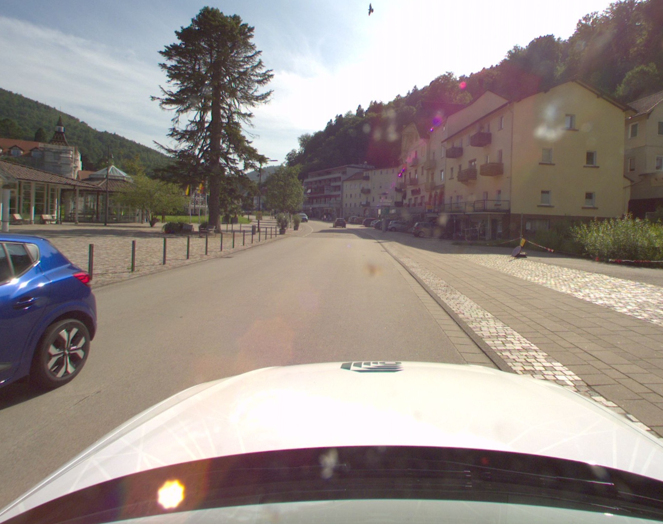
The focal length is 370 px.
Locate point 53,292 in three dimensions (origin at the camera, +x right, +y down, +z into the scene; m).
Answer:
(-2.55, 0.26, 3.75)

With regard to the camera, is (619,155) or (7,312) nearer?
(7,312)

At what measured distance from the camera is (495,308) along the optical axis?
21.0 feet

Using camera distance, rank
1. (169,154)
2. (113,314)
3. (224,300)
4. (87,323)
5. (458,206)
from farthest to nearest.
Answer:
1. (458,206)
2. (169,154)
3. (224,300)
4. (113,314)
5. (87,323)

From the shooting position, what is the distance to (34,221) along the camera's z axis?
1229 inches

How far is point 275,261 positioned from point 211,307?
775cm

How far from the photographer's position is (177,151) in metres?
29.8

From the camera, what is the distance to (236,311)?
6699mm

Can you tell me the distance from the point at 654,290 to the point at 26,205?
131 feet

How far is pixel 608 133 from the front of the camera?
3048cm

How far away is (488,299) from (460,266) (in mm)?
5411

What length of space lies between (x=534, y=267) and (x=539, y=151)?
23.8 meters

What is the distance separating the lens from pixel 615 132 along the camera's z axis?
30500 mm

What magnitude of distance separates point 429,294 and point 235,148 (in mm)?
25038

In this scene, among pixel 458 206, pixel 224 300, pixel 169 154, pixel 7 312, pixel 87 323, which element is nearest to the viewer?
pixel 7 312

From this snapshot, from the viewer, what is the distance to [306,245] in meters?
22.9

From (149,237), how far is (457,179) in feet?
111

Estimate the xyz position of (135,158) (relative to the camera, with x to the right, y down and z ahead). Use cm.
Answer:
(-2726, -1453, 5369)

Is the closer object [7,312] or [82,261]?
[7,312]

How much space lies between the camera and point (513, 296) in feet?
24.3

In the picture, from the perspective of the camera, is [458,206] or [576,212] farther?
[458,206]

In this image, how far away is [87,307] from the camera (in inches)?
163

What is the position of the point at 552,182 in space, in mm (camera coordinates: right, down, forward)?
(19637, -6898, 30713)
